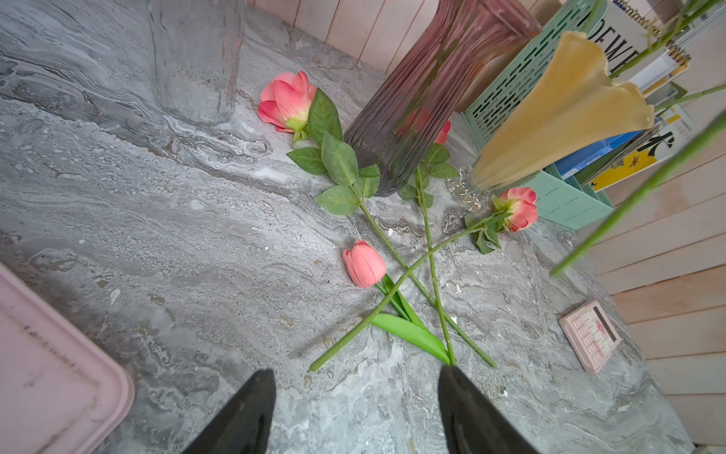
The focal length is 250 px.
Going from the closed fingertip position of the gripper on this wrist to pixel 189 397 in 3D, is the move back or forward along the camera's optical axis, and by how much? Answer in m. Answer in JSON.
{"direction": "forward", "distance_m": 0.072}

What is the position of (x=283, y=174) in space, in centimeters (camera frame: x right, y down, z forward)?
(-8.2, -6.0, 28.5)

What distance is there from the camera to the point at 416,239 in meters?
0.339

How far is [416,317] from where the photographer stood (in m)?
0.269

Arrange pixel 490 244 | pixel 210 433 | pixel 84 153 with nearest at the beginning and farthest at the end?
pixel 210 433 → pixel 84 153 → pixel 490 244

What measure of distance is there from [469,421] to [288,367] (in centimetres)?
16.5

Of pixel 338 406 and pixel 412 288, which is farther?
pixel 412 288

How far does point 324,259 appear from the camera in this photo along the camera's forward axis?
261mm

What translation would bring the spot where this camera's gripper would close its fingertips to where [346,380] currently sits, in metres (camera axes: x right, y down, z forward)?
(-0.009, 0.068, 0.123)

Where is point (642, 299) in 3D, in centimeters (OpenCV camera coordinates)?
(62.3, 13.6, 55.2)

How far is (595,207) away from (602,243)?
0.122m

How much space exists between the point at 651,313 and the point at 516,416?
20.12 inches

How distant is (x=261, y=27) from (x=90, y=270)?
393mm

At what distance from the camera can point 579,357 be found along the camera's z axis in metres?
0.391

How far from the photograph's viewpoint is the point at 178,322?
182 millimetres

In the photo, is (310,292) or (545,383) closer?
(310,292)

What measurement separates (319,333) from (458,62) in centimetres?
25.5

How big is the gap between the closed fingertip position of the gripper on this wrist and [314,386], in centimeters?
13.2

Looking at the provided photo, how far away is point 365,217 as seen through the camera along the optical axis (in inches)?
12.37

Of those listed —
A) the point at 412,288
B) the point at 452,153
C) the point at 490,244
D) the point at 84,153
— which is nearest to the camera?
the point at 84,153

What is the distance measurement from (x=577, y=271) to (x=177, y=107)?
0.732m

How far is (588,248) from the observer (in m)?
0.643

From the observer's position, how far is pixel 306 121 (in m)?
0.302

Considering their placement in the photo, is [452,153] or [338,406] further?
[452,153]

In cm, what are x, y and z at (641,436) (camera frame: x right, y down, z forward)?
(43.1, 28.7, 38.2)

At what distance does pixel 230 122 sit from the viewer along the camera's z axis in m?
0.283

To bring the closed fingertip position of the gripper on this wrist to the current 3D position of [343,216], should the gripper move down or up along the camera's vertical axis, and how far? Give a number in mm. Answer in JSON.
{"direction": "up", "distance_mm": 67}
